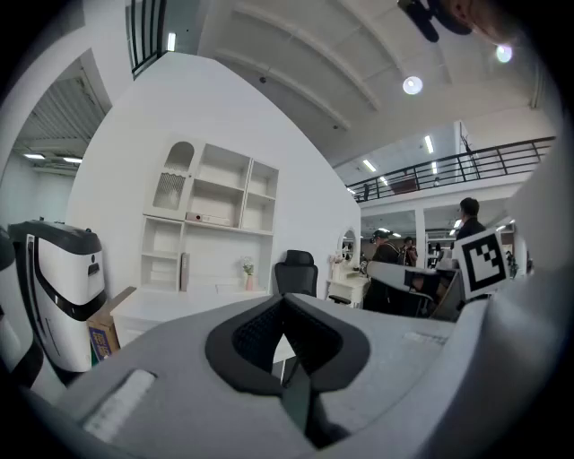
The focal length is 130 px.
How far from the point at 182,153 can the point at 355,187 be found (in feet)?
19.061

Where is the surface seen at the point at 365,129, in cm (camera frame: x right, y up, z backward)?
(298.7, 371.3, -401.3)

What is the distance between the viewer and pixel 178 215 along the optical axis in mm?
779

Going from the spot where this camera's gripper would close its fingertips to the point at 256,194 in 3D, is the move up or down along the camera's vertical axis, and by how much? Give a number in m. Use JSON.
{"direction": "up", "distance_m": 0.337}

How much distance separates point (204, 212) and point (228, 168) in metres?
0.496

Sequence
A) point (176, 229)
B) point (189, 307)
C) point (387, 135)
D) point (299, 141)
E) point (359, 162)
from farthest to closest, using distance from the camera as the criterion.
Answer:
point (359, 162) → point (387, 135) → point (299, 141) → point (176, 229) → point (189, 307)

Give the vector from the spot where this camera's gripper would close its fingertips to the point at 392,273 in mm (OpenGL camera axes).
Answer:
(130, -7, -35)

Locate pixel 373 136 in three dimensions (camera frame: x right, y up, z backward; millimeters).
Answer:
(3184, 3330, -3884)

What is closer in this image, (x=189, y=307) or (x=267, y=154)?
(x=189, y=307)

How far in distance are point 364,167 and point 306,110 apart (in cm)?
318.4

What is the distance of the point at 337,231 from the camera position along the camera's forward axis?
2.083m

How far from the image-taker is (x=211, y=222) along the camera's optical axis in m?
0.909

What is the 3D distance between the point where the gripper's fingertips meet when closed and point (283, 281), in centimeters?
132.8

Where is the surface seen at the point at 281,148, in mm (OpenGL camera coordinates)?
(-65, 1028, -1601)

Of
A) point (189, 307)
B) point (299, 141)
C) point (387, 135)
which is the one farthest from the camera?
point (387, 135)

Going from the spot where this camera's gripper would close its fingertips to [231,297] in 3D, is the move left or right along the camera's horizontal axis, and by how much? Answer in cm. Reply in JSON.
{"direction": "left", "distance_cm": 41.6}

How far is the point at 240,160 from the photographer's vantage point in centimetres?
114.5

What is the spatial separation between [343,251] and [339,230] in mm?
353

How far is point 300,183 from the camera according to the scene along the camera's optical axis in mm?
1714

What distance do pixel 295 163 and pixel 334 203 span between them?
90.2 centimetres

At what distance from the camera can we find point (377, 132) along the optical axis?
147.76 inches

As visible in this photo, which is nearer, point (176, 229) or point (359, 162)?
point (176, 229)

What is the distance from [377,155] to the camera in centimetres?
429.7

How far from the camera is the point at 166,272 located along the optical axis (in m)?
0.881

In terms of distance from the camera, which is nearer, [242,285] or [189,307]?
[189,307]

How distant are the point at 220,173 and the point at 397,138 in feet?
18.096

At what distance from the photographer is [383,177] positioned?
433.6 cm
